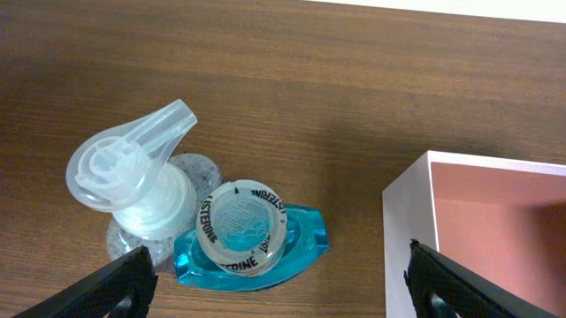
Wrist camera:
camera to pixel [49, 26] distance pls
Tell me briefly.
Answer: Pixel [49, 26] is at a depth of 380 mm.
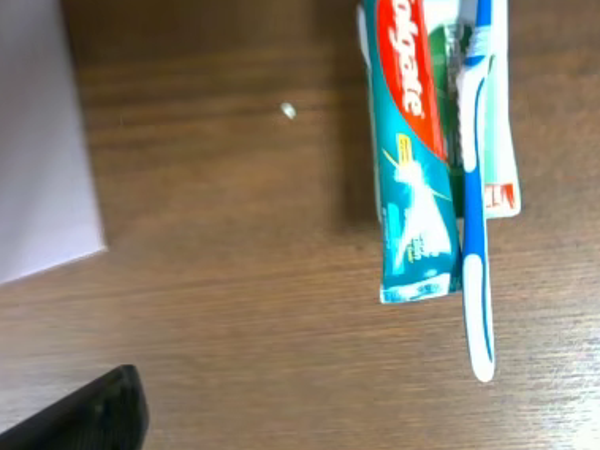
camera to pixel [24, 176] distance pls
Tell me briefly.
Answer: Pixel [24, 176] is at a depth of 208 mm.
